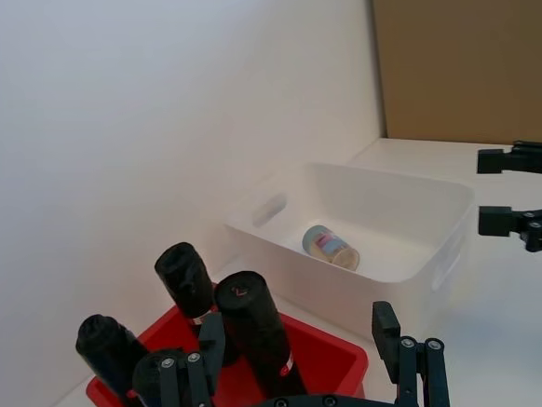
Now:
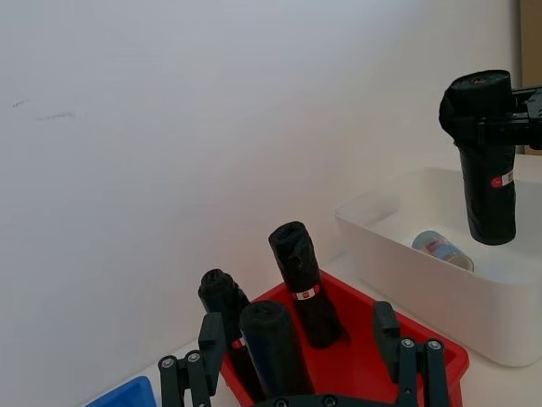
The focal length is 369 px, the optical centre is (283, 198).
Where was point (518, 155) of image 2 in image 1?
[381, 139]
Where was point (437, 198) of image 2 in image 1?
[320, 192]
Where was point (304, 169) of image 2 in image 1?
[185, 176]
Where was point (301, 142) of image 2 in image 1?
[179, 148]
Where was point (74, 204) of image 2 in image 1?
out of view
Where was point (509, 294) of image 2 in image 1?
[396, 291]
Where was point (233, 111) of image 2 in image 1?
[94, 120]
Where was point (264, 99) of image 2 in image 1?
[132, 103]
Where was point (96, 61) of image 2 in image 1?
out of view
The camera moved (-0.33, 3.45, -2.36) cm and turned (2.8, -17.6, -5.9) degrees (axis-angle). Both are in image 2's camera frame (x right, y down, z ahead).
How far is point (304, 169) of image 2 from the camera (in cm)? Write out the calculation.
In image 1: (185, 176)
Lens distortion: small
With the camera's turn undone = (185, 176) rotated by (-2.8, 17.6, 5.9) degrees = (302, 191)
Disparity in y = 191 - 169 = 22 px
Pixels from centre = 191 - 198 = -7 px
Depth = (focal length * move down - pixels from centre * move ahead) / disparity = (369 * 3.45 - (-7) * (-2.36)) / 22 = (1273.05 - 16.52) / 22 = 1256.53 / 22 = 57.1 cm
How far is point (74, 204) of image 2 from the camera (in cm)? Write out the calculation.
In image 1: out of view, so can't triangulate
Depth ~ 43.1 cm
